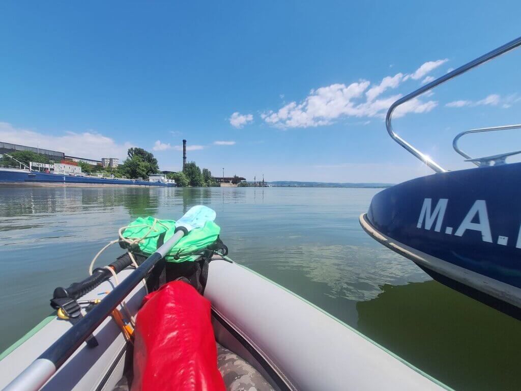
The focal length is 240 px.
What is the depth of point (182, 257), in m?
0.969
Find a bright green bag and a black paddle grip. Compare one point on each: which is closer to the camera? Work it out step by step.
Bright green bag: pixel (168, 229), depth ≈ 110.7 cm
Black paddle grip: pixel (91, 280), depth ≈ 77.1 cm
Comparison: 77.1 < 110.7
Closer to the camera: black paddle grip
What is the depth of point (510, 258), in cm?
63.7
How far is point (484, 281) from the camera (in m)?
0.678
